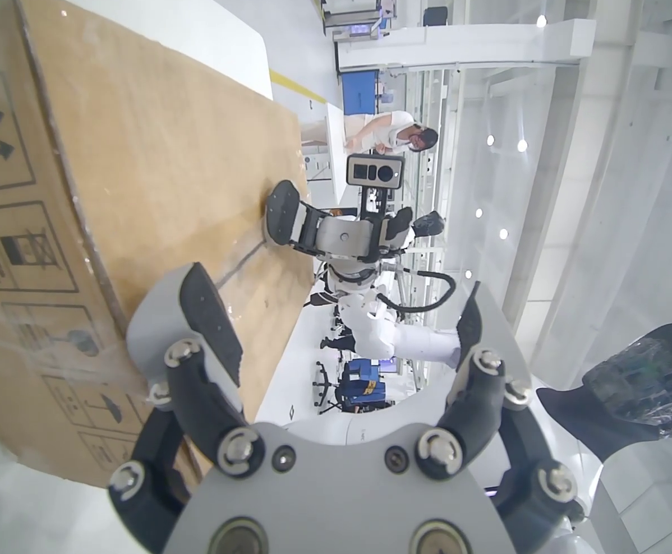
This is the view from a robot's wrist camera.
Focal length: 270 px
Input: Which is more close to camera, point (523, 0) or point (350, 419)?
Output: point (350, 419)
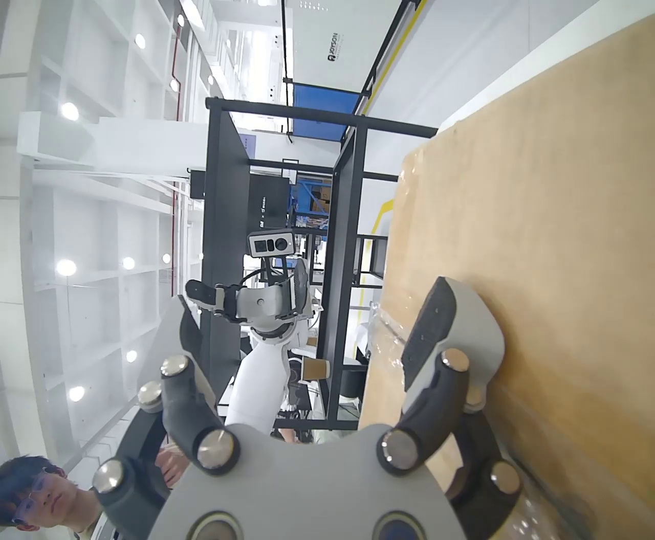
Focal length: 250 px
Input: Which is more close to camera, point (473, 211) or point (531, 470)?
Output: point (531, 470)
